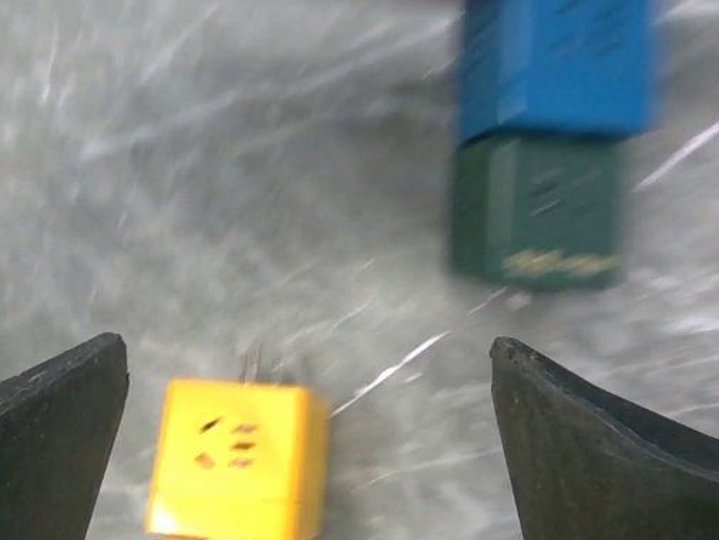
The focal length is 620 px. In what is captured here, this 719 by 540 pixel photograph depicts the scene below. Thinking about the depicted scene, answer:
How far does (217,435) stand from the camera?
238 millimetres

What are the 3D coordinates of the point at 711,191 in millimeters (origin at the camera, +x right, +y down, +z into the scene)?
(163, -36, 293)

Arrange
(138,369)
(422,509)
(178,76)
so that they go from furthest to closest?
(178,76) → (138,369) → (422,509)

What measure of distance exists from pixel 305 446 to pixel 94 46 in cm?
26.3

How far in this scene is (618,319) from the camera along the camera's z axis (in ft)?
0.945

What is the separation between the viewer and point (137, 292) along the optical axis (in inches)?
12.56

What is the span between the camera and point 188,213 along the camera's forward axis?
1.061 ft

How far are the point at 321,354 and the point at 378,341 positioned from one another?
0.094 ft

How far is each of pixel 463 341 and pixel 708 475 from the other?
22.5cm

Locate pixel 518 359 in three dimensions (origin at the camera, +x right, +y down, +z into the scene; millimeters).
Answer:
(33, 19, 129)

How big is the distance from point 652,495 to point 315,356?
0.233 m

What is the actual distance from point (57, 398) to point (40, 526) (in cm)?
2.2

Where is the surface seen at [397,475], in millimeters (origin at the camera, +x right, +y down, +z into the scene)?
(17, 95, 287)

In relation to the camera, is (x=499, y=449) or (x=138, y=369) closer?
(x=499, y=449)

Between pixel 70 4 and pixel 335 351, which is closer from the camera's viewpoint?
pixel 335 351

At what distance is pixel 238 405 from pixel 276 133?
0.496ft

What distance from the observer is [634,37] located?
222 millimetres

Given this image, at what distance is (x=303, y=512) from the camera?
0.789 ft

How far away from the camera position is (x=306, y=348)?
0.303 metres

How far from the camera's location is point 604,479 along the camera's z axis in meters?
0.089

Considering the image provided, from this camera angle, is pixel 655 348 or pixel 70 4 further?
pixel 70 4

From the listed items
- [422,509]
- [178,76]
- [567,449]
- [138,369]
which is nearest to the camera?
[567,449]

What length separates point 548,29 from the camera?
0.710ft
